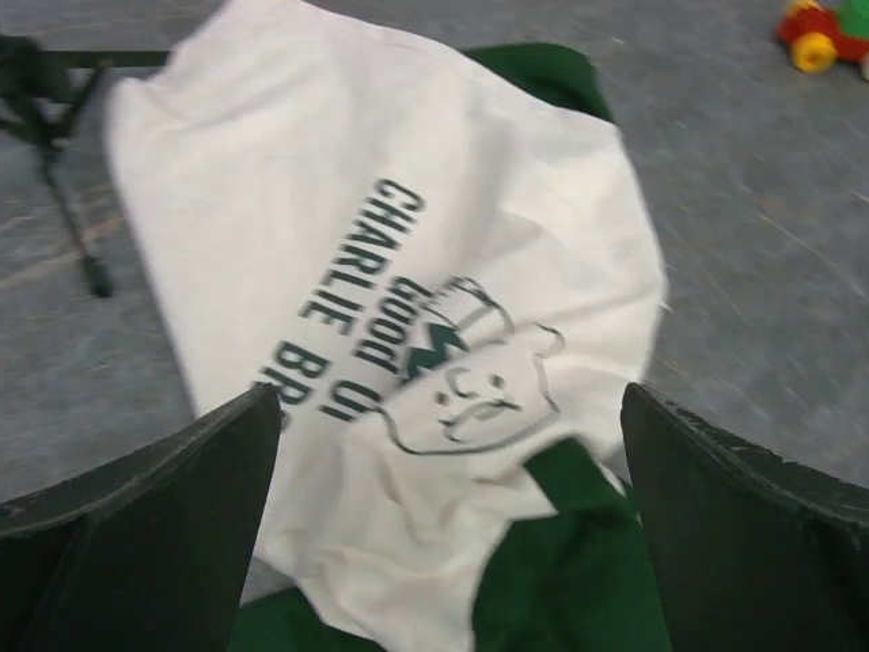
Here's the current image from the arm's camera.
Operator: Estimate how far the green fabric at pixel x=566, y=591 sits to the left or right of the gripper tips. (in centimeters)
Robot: 4.8 right
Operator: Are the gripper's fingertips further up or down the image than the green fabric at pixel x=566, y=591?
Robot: up
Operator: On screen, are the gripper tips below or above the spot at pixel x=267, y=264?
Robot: below
